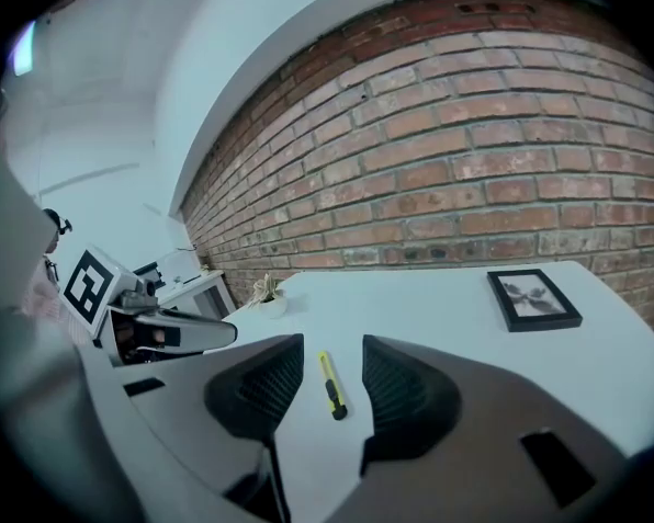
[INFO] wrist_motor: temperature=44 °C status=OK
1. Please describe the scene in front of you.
A white table stands against a red brick wall, with a yellow and black utility knife lying between two dark gripper fingers. A small potted plant and a black-framed picture are also on the table. To the left there is a white area with some equipment, including a black and white square marker, and part of a person.
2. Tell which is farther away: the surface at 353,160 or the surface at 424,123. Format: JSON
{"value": "surface at 353,160"}
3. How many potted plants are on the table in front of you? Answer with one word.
One
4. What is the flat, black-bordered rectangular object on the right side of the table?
It is a framed black-and-white picture.
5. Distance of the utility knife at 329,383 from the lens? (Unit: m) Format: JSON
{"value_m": 0.158}
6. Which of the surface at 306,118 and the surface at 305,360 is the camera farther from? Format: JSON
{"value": "surface at 306,118"}
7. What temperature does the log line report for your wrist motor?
44 °C
